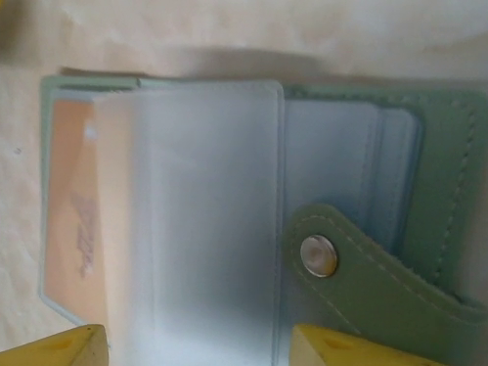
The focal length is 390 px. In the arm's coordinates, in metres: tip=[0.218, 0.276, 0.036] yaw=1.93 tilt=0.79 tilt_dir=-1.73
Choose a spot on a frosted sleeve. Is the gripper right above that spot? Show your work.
Frosted sleeve: at (188, 253)
Going straight down, the gripper lands at: (246, 317)
Gap right in the picture ≈ -0.020 m
Gap up in the picture ≈ 0.016 m
Picture right, in the arm's axes = (cos(yaw), sin(yaw)) = (cos(1.93), sin(1.93)) = (-0.352, 0.936)
Picture up, in the arm's axes = (-sin(yaw), cos(yaw)) = (-0.936, -0.352)
Move = gap right · picture right + gap up · picture up = -0.020 · (-0.352, 0.936) + 0.016 · (-0.936, -0.352) = (-0.008, -0.024) m
Target = tip + move = (0.218, 0.276) + (-0.008, -0.024) = (0.210, 0.252) m
Distance to move = √((-0.008)² + (-0.024)²) = 0.025 m
Lined up (within 0.02 m)? 0.025 ≥ 0.02, so no
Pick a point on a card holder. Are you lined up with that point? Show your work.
Card holder: at (456, 175)
Going straight down, the gripper lands at: (246, 317)
Gap right in the picture ≈ 0.047 m
Gap up in the picture ≈ 0.041 m
Picture right, in the arm's axes = (cos(yaw), sin(yaw)) = (cos(1.93), sin(1.93)) = (-0.352, 0.936)
Picture up, in the arm's axes = (-sin(yaw), cos(yaw)) = (-0.936, -0.352)
Move = gap right · picture right + gap up · picture up = 0.047 · (-0.352, 0.936) + 0.041 · (-0.936, -0.352) = (-0.055, 0.030) m
Target = tip + move = (0.218, 0.276) + (-0.055, 0.030) = (0.163, 0.306) m
Distance to move = √((-0.055)² + 0.030²) = 0.063 m
Lined up (within 0.02 m)? 0.063 ≥ 0.02, so no
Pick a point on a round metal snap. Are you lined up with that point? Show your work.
Round metal snap: at (319, 255)
Going straight down, the gripper lands at: (246, 317)
Gap right in the picture ≈ 0.022 m
Gap up in the picture ≈ 0.022 m
Picture right, in the arm's axes = (cos(yaw), sin(yaw)) = (cos(1.93), sin(1.93)) = (-0.352, 0.936)
Picture up, in the arm's axes = (-sin(yaw), cos(yaw)) = (-0.936, -0.352)
Move = gap right · picture right + gap up · picture up = 0.022 · (-0.352, 0.936) + 0.022 · (-0.936, -0.352) = (-0.028, 0.013) m
Target = tip + move = (0.218, 0.276) + (-0.028, 0.013) = (0.190, 0.289) m
Distance to move = √((-0.028)² + 0.013²) = 0.031 m
Lined up (within 0.02 m)? 0.031 ≥ 0.02, so no
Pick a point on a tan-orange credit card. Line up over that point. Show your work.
Tan-orange credit card: at (70, 213)
Going straight down, the gripper lands at: (246, 317)
Gap right in the picture ≈ -0.089 m
Gap up in the picture ≈ 0.023 m
Picture right, in the arm's axes = (cos(yaw), sin(yaw)) = (cos(1.93), sin(1.93)) = (-0.352, 0.936)
Picture up, in the arm's axes = (-sin(yaw), cos(yaw)) = (-0.936, -0.352)
Move = gap right · picture right + gap up · picture up = -0.089 · (-0.352, 0.936) + 0.023 · (-0.936, -0.352) = (0.010, -0.091) m
Target = tip + move = (0.218, 0.276) + (0.010, -0.091) = (0.228, 0.185) m
Distance to move = √(0.010² + (-0.091)²) = 0.092 m
Lined up before the move (within 0.02 m)? 0.092 ≥ 0.02, so no
